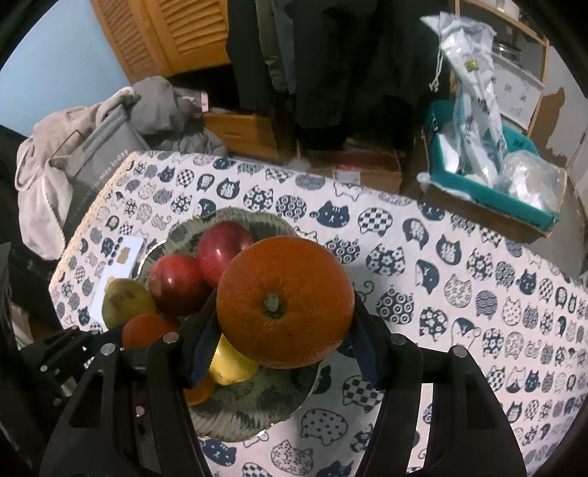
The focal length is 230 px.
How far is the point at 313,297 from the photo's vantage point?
0.080 metres

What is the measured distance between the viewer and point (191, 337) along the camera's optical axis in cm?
7.5

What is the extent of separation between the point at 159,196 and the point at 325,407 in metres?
0.387

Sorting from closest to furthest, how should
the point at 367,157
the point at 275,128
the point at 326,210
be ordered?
1. the point at 326,210
2. the point at 367,157
3. the point at 275,128

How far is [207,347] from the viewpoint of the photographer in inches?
3.21

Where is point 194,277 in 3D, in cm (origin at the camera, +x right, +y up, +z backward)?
(-9.3, -4.2, -22.1)

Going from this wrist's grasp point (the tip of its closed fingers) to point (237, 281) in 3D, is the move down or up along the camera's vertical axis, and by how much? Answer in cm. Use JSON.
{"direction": "up", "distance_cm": 1.9}

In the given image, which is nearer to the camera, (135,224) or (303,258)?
(303,258)

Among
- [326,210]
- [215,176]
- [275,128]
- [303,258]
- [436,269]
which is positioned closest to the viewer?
[303,258]

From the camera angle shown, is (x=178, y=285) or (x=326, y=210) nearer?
(x=178, y=285)

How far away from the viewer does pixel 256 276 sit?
86 millimetres

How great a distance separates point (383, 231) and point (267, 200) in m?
0.152

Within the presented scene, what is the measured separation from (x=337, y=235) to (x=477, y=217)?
32.5 centimetres

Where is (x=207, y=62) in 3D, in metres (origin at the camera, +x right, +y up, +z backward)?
(-0.239, 0.545, -0.520)

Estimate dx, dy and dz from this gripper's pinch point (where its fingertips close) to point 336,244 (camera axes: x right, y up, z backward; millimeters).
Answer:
(56, 29, -116)

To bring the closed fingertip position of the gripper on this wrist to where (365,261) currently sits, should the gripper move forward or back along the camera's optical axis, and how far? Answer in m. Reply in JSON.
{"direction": "forward", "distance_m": 0.091}

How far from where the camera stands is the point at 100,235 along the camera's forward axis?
34.0cm

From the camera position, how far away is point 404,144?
1.836 ft

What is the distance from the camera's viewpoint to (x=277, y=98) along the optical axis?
0.477m

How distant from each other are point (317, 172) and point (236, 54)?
1.308 ft

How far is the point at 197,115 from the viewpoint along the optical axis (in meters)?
0.747

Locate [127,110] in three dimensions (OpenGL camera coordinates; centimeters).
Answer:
(-49.5, 40.2, -50.6)

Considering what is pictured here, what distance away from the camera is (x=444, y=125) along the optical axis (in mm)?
375

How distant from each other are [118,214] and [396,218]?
47.2cm

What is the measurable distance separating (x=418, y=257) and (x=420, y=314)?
6.0 centimetres

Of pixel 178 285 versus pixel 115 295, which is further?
pixel 178 285

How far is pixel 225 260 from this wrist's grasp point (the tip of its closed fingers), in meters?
0.095
